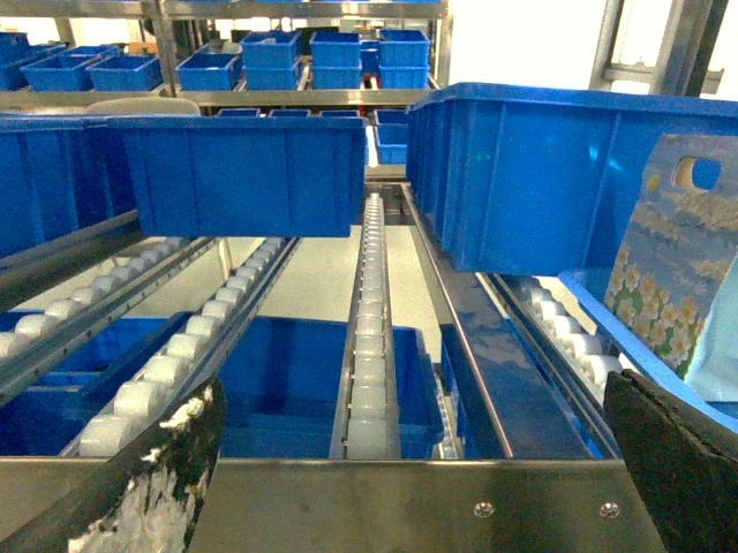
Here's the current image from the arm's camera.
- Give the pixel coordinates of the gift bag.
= (x=676, y=265)
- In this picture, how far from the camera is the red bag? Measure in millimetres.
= Red bag not found
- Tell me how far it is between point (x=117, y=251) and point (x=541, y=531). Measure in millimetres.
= 637
